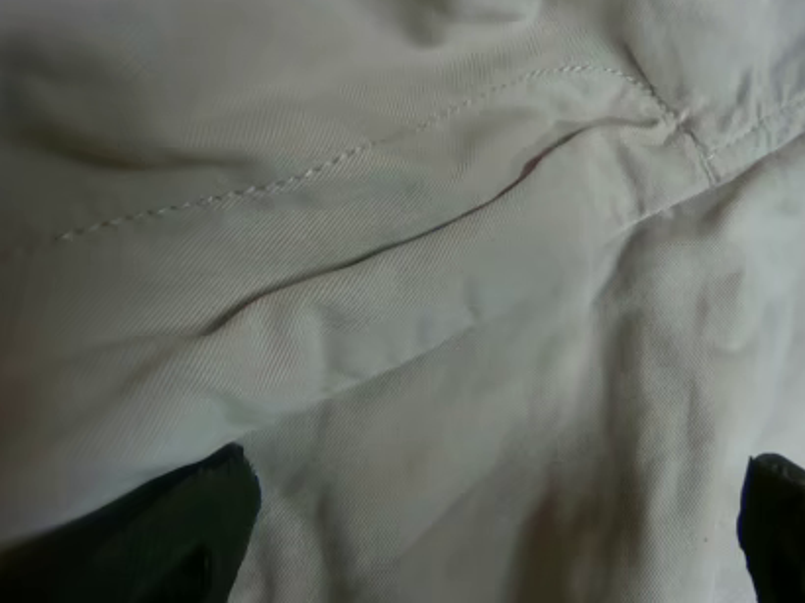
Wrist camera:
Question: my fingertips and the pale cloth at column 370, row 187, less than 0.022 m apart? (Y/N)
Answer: N.

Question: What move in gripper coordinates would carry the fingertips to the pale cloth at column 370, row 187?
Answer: 0.020 m to the left, 0.036 m up, 0.027 m forward.

